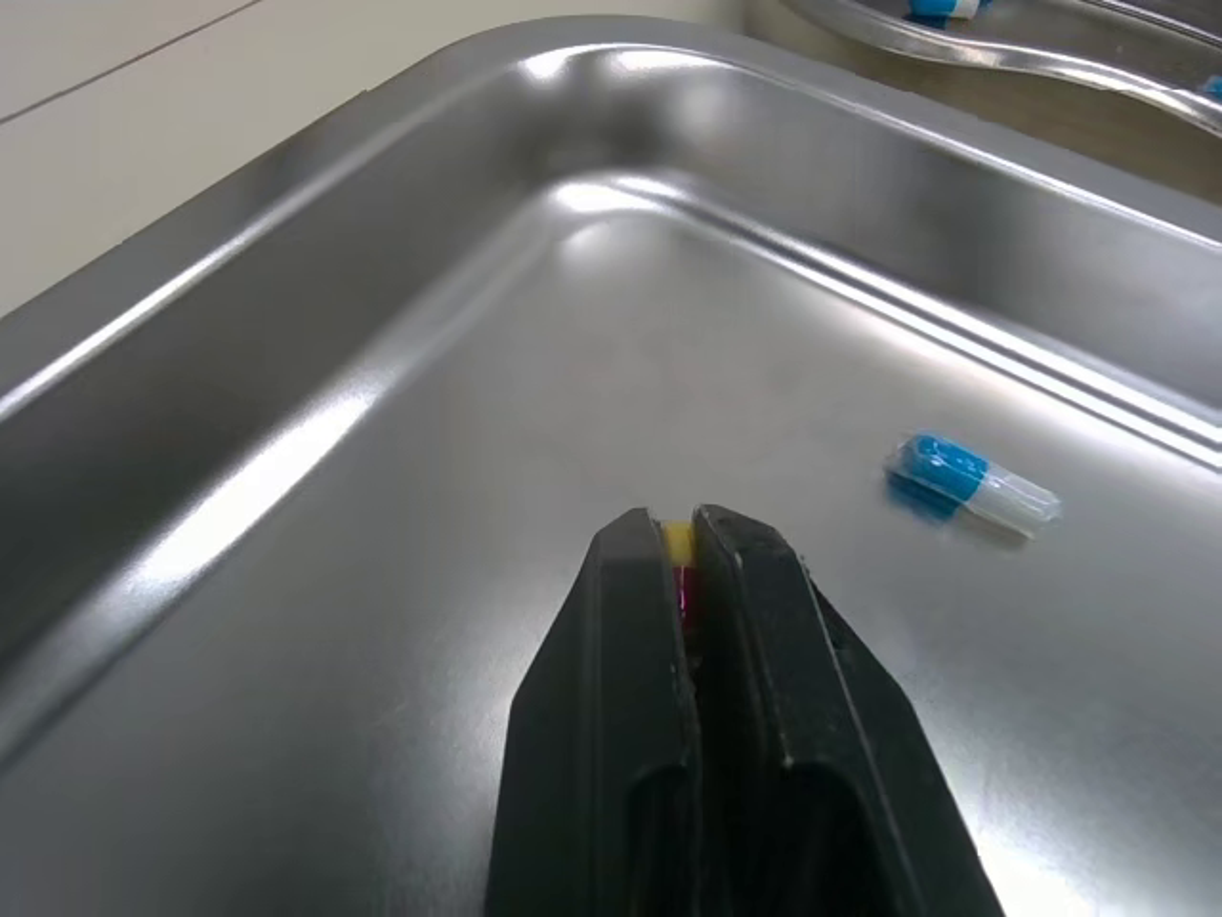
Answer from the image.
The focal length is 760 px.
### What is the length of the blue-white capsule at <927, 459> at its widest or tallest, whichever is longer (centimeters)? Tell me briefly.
2.4 cm or so.

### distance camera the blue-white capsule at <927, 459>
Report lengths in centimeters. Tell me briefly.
It's 11.3 cm away.

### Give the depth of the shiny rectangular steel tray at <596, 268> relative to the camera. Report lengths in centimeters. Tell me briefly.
Roughly 14.0 cm.

